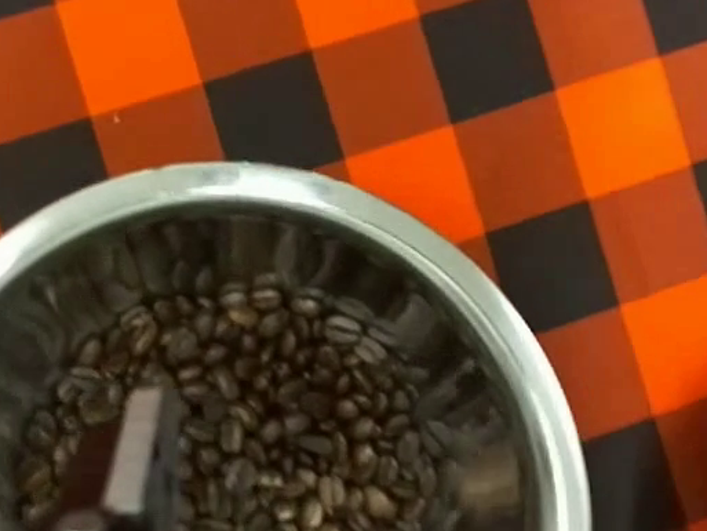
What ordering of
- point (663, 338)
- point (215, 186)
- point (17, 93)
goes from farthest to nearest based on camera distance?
point (663, 338) → point (17, 93) → point (215, 186)

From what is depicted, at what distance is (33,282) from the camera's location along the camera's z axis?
279mm

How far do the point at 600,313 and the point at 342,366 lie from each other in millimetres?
102

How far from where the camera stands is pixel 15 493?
31.4 centimetres

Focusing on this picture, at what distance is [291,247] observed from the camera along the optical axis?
1.002ft

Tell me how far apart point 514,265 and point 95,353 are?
0.150m

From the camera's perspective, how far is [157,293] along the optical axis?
0.319 meters

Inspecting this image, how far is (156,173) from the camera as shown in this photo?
10.86 inches

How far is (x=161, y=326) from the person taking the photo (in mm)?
321

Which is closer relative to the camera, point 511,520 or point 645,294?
point 511,520

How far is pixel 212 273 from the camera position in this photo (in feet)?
1.043

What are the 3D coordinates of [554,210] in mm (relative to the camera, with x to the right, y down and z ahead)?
(71, -19, 369)

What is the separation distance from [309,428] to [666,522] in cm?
13.7

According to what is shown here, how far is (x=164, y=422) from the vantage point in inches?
5.60

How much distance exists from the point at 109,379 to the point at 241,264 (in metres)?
0.058

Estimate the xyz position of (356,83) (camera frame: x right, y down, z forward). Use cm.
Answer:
(0.0, -6.4, 36.0)

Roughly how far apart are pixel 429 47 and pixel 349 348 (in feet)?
0.377

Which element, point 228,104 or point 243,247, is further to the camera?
point 228,104

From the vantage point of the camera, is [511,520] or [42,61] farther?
[42,61]

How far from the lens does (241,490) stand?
0.319 meters

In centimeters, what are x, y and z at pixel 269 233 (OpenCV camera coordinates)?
(-2.5, -0.9, 30.1)

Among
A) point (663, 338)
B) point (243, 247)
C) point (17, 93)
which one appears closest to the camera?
point (243, 247)

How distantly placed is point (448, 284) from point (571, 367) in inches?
4.00
